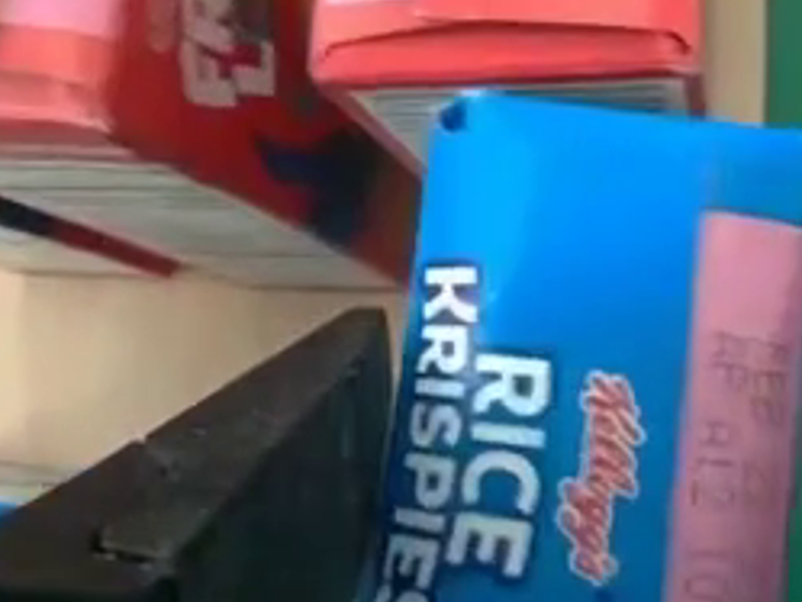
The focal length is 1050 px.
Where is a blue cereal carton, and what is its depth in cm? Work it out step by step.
Pixel: (600, 397)
Opposite edges: (397, 414), (795, 454)
Size in the image = sqrt((795 - 397)**2 + (454 - 414)**2) = 400 px
True size ~ 3.5 cm
Distance = focal length * true size / size in the image = 1050 * 3.5 / 400 = 9.2 cm
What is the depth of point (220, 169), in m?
0.14
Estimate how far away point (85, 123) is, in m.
0.12
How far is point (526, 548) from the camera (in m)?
0.09
